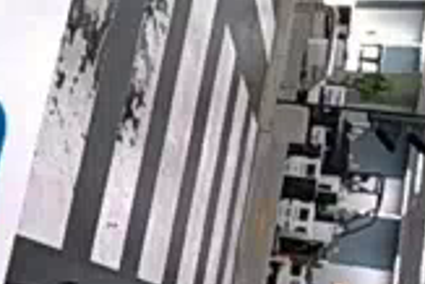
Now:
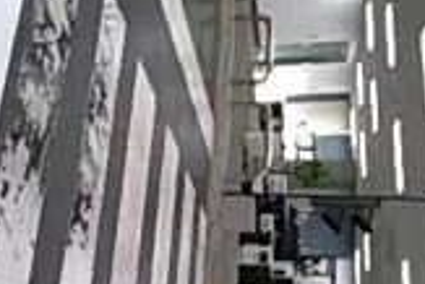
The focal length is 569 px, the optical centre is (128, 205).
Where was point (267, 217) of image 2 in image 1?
[319, 129]
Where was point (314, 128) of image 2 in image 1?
[382, 39]
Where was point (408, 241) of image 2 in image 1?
out of view
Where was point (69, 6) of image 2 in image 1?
out of view
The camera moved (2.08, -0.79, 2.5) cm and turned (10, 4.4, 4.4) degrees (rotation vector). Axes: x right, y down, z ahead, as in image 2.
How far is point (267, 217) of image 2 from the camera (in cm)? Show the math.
Same point in image 1: (319, 129)
Lens distortion: small
Without the rotation = (319, 129) rotated by (-10, -4.4, -4.4) degrees = (267, 217)
Disparity in x = 267 - 267 = 0 px, too small to triangulate
Estimated depth ≈ 953.1 cm
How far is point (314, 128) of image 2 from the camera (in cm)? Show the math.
Same point in image 1: (382, 39)
Lens distortion: small
Without the rotation = (382, 39) rotated by (-10, -4.4, -4.4) degrees = (314, 130)
Disparity in y = 130 - 128 = 2 px, too small to triangulate
Estimated depth ≈ 1022.0 cm
